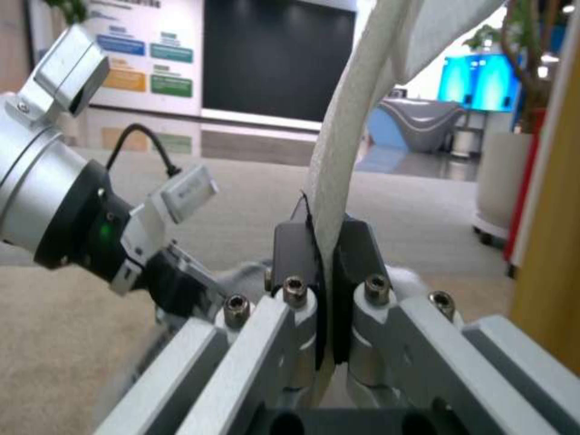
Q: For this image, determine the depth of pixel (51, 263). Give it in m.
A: 0.205 meters
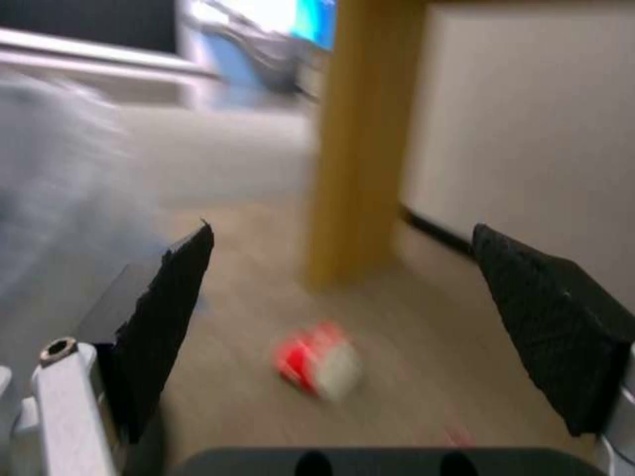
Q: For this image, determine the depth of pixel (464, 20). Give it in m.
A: 1.034 meters
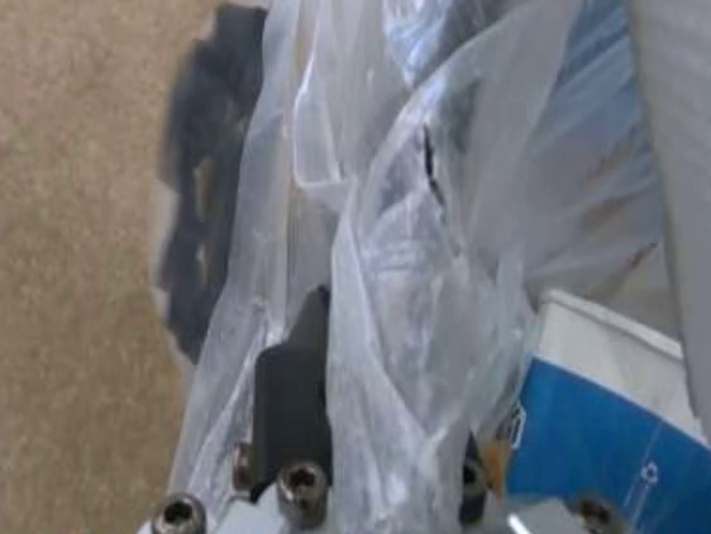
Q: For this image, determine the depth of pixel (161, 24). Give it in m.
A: 0.588 meters
